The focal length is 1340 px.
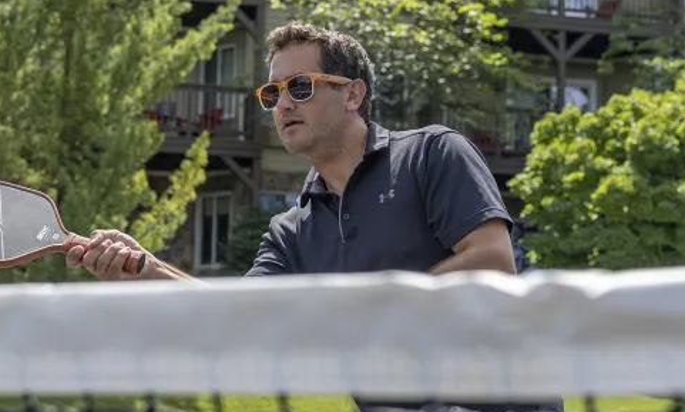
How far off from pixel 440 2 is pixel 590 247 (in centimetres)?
537

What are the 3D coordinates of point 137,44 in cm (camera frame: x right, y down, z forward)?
(-214, -168, 1400)

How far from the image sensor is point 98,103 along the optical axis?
45.4 ft

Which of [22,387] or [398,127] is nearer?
[22,387]

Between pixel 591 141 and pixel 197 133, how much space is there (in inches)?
271

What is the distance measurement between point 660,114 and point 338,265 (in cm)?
1399

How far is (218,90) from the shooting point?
2171 centimetres

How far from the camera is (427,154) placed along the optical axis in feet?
12.0

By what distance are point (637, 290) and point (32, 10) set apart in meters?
12.2

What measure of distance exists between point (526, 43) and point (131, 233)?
11.8 m

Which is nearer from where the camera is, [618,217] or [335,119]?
[335,119]

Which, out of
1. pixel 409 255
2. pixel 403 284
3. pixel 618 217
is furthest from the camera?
pixel 618 217

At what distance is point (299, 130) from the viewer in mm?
3827

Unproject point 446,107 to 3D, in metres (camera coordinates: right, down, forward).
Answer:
(1.64, -1.55, 21.11)

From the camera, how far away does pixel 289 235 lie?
4.10m

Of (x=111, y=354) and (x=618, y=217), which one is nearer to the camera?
(x=111, y=354)

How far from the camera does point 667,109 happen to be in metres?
17.1

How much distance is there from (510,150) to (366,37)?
3.94 m

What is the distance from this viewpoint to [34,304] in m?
2.64

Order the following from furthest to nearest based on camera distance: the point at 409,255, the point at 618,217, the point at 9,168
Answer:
the point at 618,217, the point at 9,168, the point at 409,255

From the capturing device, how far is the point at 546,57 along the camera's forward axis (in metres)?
24.3

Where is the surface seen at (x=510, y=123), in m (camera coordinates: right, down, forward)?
(2.85, -1.40, 22.64)

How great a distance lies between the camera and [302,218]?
4053mm
